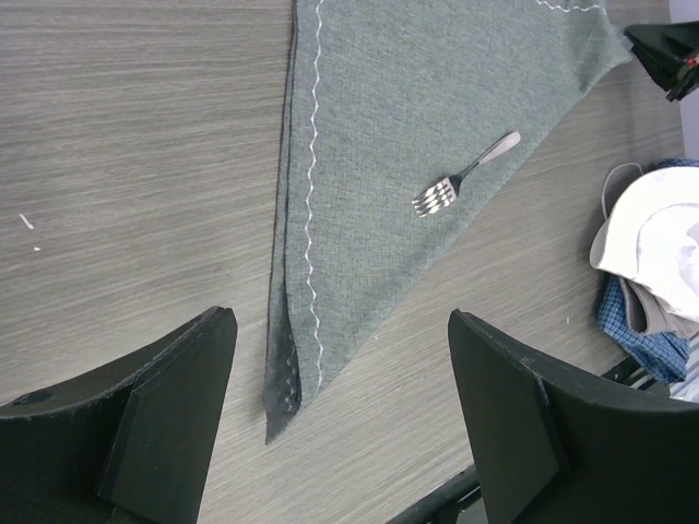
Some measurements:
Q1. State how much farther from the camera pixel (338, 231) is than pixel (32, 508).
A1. 315 mm

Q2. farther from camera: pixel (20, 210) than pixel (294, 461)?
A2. No

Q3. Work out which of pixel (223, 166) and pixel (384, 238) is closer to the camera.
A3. Pixel (223, 166)

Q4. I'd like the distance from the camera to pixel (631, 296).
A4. 531 mm

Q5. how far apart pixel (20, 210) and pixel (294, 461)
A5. 269 mm

